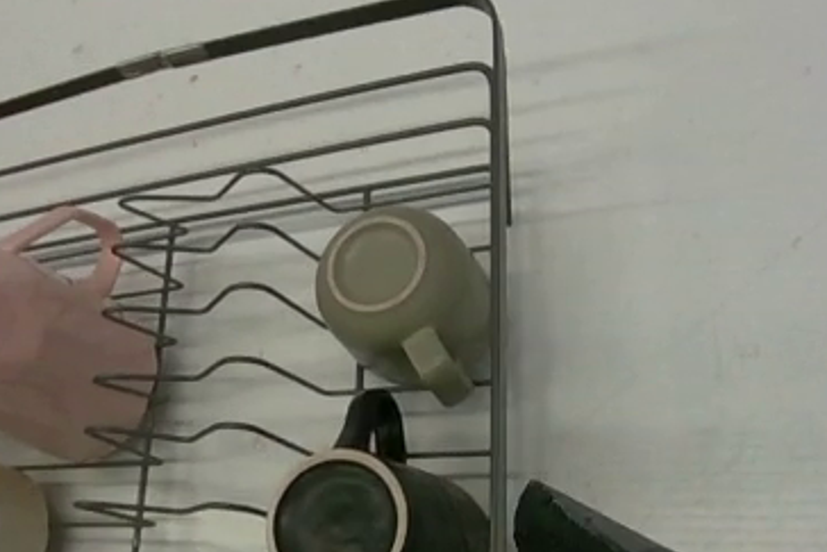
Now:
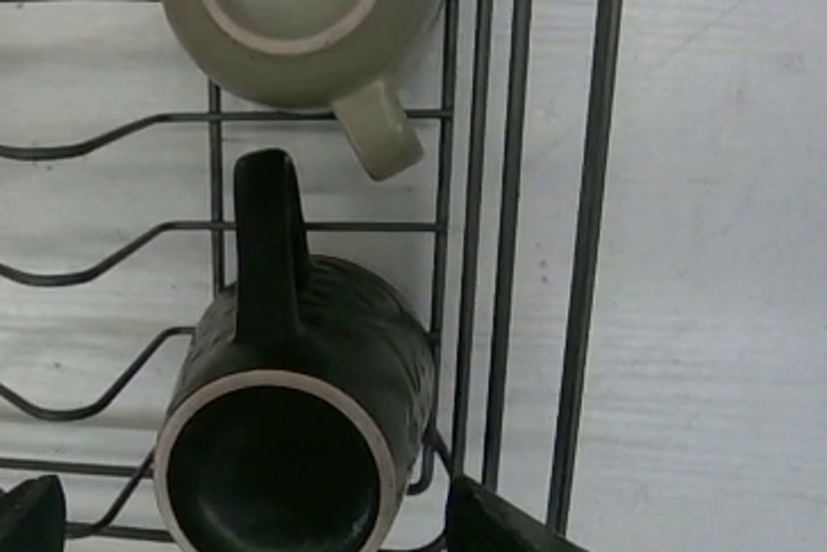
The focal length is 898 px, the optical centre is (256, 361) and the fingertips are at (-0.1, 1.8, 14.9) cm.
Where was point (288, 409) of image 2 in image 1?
[347, 477]
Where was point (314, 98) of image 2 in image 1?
[393, 341]
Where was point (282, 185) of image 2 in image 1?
[387, 409]
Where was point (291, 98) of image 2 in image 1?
[382, 344]
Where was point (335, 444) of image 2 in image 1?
[375, 497]
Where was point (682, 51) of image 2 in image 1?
[672, 352]
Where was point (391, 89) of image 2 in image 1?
[439, 337]
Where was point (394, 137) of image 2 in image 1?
[445, 365]
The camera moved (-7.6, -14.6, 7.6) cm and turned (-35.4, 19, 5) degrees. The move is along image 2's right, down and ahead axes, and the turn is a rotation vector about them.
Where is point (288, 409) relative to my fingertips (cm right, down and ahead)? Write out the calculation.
In image 1: (347, 477)
Lens distortion: small
With the camera's turn undone = (347, 477) rotated by (35.4, -19, -5) degrees = (10, -122)
Parallax in y = -122 - 409 = -531 px
Pixels from centre = -122 - 361 = -483 px
Depth = (focal length · move down - pixels from centre · move ahead) / parallax = (898 · (-14.6) - (-483) · 7.6) / (-531) = (-13110.8 - (-3670.8)) / (-531) = -9440 / (-531) = 17.8 cm
Right of the camera = (x - centre x) · depth / focal length = (288 - 256) · 17.8 / 898 = 0.6 cm
Down from the camera = (y - centre y) · depth / focal length = (409 - 361) · 17.8 / 898 = 1.0 cm
From the fingertips = (right, down, depth) - fingertips = (0.6, 1.0, 17.8) - (-0.1, 1.8, 14.9) = (0.7, -0.8, 2.9) cm
Between the fingers? no
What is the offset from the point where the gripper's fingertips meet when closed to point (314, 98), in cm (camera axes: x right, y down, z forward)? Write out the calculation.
In image 1: (393, 341)
Lens distortion: small
With the camera's turn undone = (393, 341) rotated by (35.4, -19, -5) degrees = (45, -317)
Parallax in y = -317 - 98 = -415 px
Pixels from centre = -317 - 361 = -678 px
Depth = (focal length · move down - pixels from centre · move ahead) / parallax = (898 · (-14.6) - (-678) · 7.6) / (-415) = (-13110.8 - (-5152.8)) / (-415) = -7958 / (-415) = 19.2 cm
Right of the camera = (x - centre x) · depth / focal length = (314 - 256) · 19.2 / 898 = 1.2 cm
Down from the camera = (y - centre y) · depth / focal length = (98 - 361) · 19.2 / 898 = -5.6 cm
From the fingertips = (right, down, depth) - fingertips = (1.2, -5.6, 19.2) - (-0.1, 1.8, 14.9) = (1.3, -7.4, 4.3) cm
Between the fingers? no
